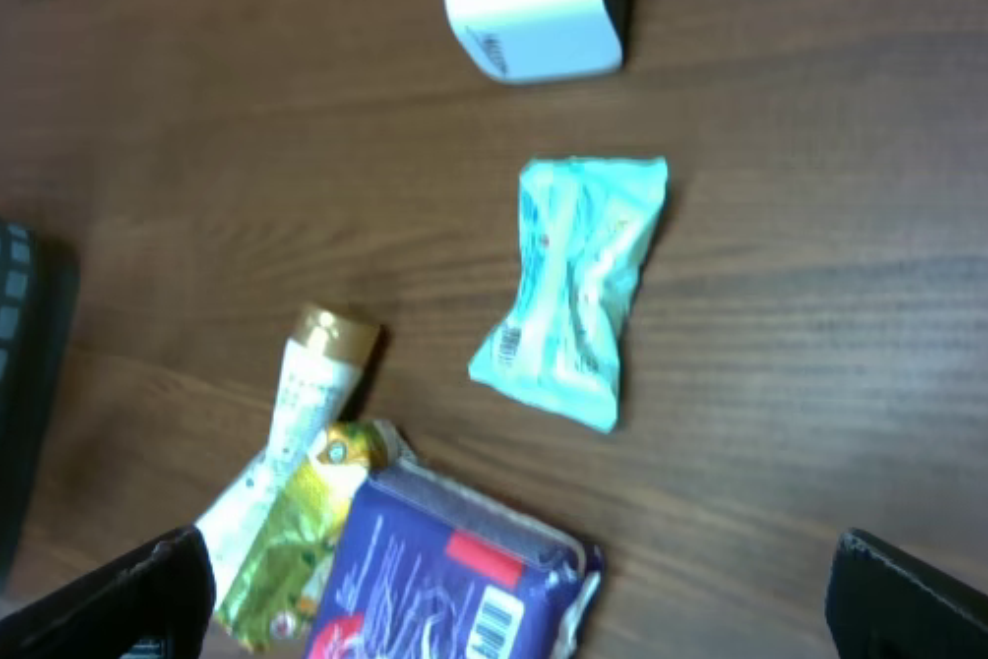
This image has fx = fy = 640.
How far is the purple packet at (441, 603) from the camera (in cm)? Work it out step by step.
Actual size ≈ 12.3 cm
Edges: (333, 566), (573, 649)
Size in the image = √((573 - 333)² + (649 - 566)²) = 254 px
Depth = focal length · actual size / size in the image = 640 · 12.3 / 254 = 31.0 cm
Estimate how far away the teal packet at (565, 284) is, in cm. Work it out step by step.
Actual size ≈ 12.6 cm
Edges: (539, 407), (593, 159)
Size in the image = √((593 - 539)² + (407 - 159)²) = 254 px
Depth = focal length · actual size / size in the image = 640 · 12.6 / 254 = 31.7 cm
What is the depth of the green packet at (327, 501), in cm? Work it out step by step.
Actual size ≈ 13.7 cm
Edges: (244, 645), (374, 422)
Size in the image = √((374 - 244)² + (645 - 422)²) = 258 px
Depth = focal length · actual size / size in the image = 640 · 13.7 / 258 = 34.0 cm
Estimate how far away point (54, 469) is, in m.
0.564
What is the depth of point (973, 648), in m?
0.066
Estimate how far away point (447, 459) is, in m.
0.364
